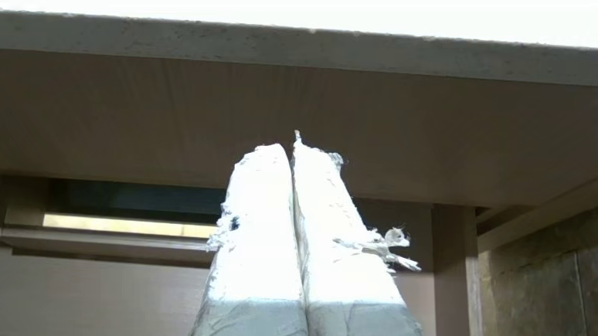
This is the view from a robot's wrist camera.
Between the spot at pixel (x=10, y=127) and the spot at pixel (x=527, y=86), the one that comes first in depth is the spot at pixel (x=527, y=86).
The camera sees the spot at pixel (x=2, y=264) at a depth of 73.9 cm.
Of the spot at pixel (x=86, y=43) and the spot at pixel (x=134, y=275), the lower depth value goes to the spot at pixel (x=86, y=43).
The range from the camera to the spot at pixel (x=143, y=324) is 74.2 cm.
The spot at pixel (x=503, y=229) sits 73.4 cm from the camera.
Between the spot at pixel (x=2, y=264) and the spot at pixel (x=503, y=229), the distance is 77.1 cm.
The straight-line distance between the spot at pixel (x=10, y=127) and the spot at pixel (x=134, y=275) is 38.5 cm.
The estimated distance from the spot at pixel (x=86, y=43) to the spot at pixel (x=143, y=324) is 57.8 cm.
